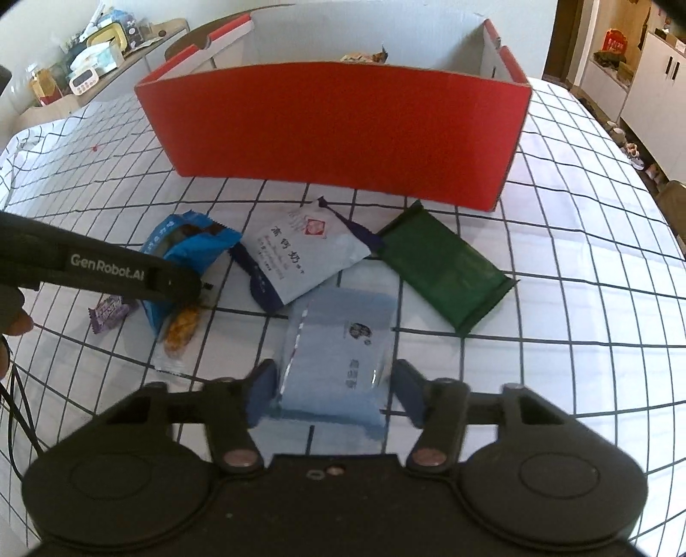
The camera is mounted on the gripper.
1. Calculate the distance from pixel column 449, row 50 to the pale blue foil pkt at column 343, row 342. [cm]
33.8 cm
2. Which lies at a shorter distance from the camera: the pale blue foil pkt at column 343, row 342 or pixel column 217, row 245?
the pale blue foil pkt at column 343, row 342
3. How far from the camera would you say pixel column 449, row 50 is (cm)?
26.4 cm
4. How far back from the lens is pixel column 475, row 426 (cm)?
14.5 cm
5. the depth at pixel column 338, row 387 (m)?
0.135 m
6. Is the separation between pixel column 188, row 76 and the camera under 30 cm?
yes
